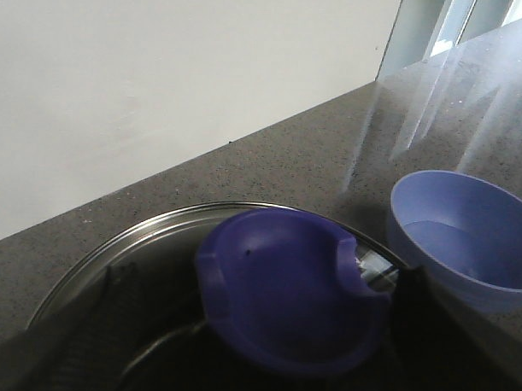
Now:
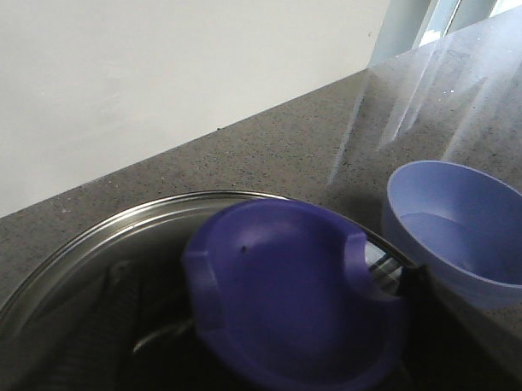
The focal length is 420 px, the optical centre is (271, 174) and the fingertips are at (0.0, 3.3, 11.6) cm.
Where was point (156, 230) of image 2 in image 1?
[173, 237]
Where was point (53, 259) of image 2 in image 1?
[80, 266]
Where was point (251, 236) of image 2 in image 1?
[254, 241]
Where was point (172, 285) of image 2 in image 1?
[183, 287]
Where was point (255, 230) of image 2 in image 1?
[257, 235]
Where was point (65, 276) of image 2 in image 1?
[90, 281]
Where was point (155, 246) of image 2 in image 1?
[168, 251]
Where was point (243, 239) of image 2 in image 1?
[248, 244]
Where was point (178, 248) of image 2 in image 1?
[190, 253]
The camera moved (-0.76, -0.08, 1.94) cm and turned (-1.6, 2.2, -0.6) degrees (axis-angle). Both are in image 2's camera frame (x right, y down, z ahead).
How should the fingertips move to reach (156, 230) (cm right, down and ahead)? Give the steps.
Same point in image 1: (173, 237)
Lens distortion: small
Without the rotation = (173, 237) rotated by (1.6, -2.2, 0.6) degrees = (156, 224)
Shift in y = 224 - 230 = -6 px, too small to triangulate
Depth by eye ~ 18.8 cm
Right of the camera = (x - centre x) * depth / focal length = (156 - 271) * 18.8 / 420 = -5.1 cm
Down from the camera = (y - centre y) * depth / focal length = (230 - 174) * 18.8 / 420 = 2.5 cm
Offset = (right, down, depth) - fingertips = (-5.1, 2.5, 18.8) - (0.0, 3.3, 11.6) = (-5.1, -0.8, 7.2) cm
Between the fingers? no
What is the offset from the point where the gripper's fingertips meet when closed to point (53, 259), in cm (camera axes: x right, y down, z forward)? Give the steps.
Same point in image 1: (80, 266)
Lens distortion: small, but the parallax is too slight for a reliable depth
Depth by eye ~ 16.1 cm
Right of the camera = (x - centre x) * depth / focal length = (53 - 271) * 16.1 / 420 = -8.4 cm
Down from the camera = (y - centre y) * depth / focal length = (259 - 174) * 16.1 / 420 = 3.3 cm
Offset = (right, down, depth) - fingertips = (-8.4, 3.3, 16.1) - (0.0, 3.3, 11.6) = (-8.4, 0.0, 4.5) cm
Between the fingers? no
